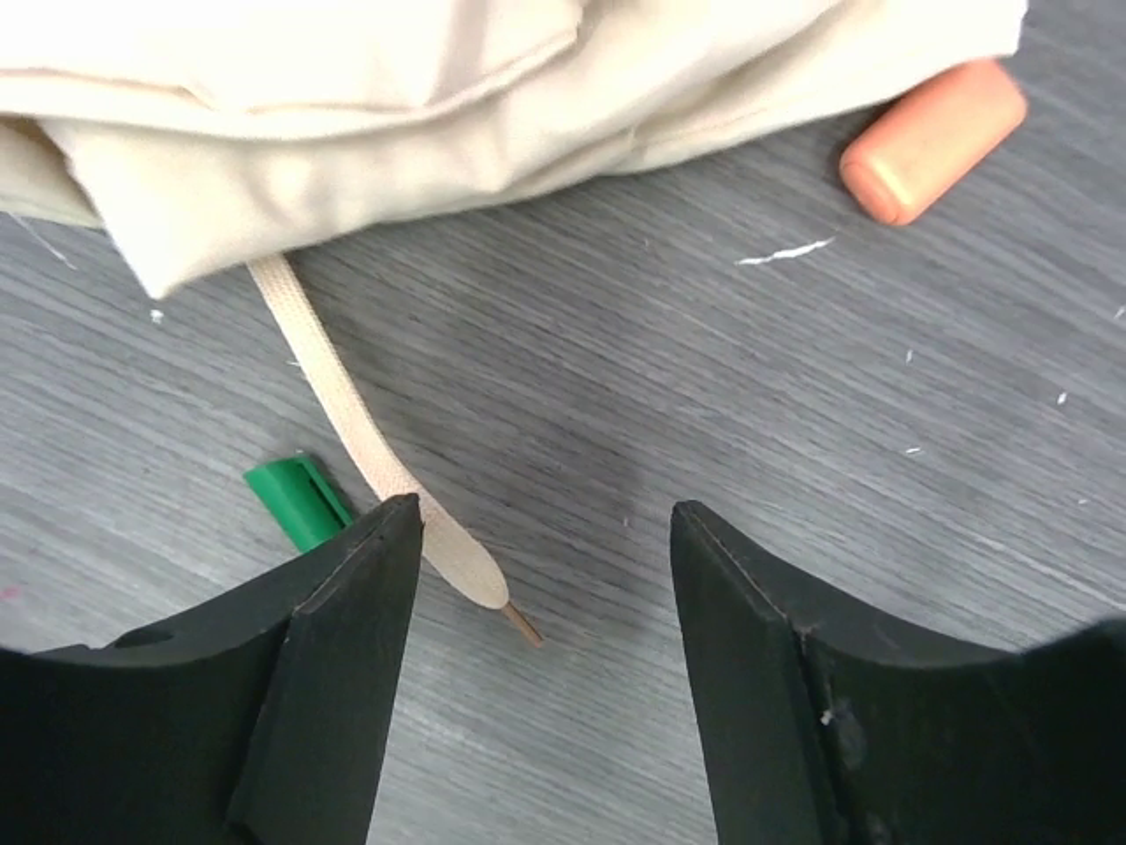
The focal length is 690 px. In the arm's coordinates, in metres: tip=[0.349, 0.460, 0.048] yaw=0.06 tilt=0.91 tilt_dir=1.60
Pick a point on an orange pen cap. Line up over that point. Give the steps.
Orange pen cap: at (933, 143)
Spot straight below the gripper: (541, 504)
Offset right in the image ≈ 0.092 m
Offset up in the image ≈ 0.085 m
Image right, in the arm's axes = (cos(yaw), sin(yaw)) = (cos(0.06), sin(0.06)) = (0.998, 0.060)
Image up, in the arm's axes = (-sin(yaw), cos(yaw)) = (-0.060, 0.998)
Move = offset right · image right + offset up · image up = 0.092 · (0.998, 0.060) + 0.085 · (-0.060, 0.998) = (0.087, 0.090) m
Goal = tip + move = (0.349, 0.460) + (0.087, 0.090) = (0.436, 0.550) m
Distance to move = √(0.087² + 0.090²) = 0.125 m
Lined up before the move (within 0.02 m)? 0.125 ≥ 0.02, so no
